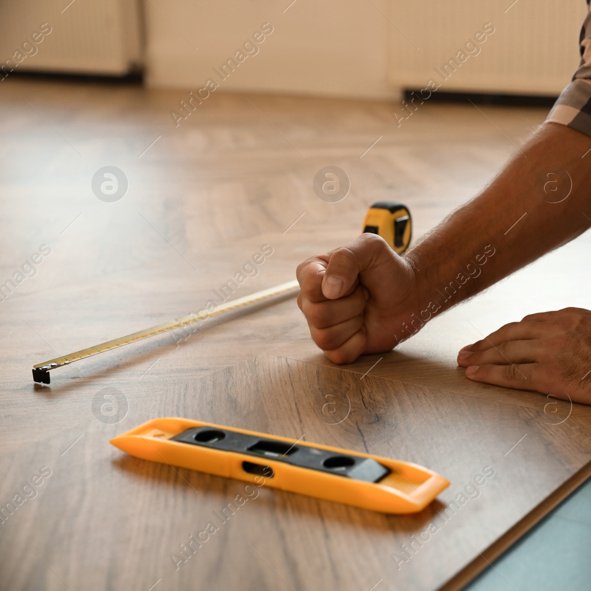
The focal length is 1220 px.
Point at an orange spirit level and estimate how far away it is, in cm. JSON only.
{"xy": [286, 465], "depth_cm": 78.0}
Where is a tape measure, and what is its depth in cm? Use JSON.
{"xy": [375, 222], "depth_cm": 116.8}
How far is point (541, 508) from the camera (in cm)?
77.8
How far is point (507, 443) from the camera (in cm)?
84.6
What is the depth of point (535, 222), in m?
1.01
